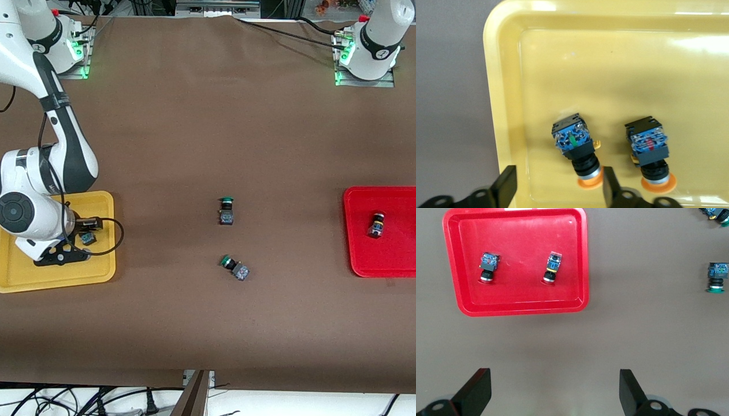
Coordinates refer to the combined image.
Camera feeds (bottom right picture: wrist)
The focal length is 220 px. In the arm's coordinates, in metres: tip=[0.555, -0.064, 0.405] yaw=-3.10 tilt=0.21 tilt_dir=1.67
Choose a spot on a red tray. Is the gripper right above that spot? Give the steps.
Red tray: pixel (517, 238)
Where the gripper would land: (563, 269)
Error right in the image ~ -0.110 m
Error up in the image ~ 0.080 m
Image right, in the arm's axes = (cos(yaw), sin(yaw)) = (cos(-3.10), sin(-3.10)) = (-0.999, -0.042)
Image up, in the arm's axes = (-sin(yaw), cos(yaw)) = (0.042, -0.999)
Move = error right * image right + error up * image up = -0.110 * (-0.999, -0.042) + 0.080 * (0.042, -0.999) = (0.113, -0.075) m
Goal = tip + move = (0.555, -0.064) + (0.113, -0.075) = (0.668, -0.139) m
Distance to move = sqrt(0.113**2 + (-0.075)**2) = 0.136 m
Lined up (within 0.02 m)? 0.136 >= 0.02, so no
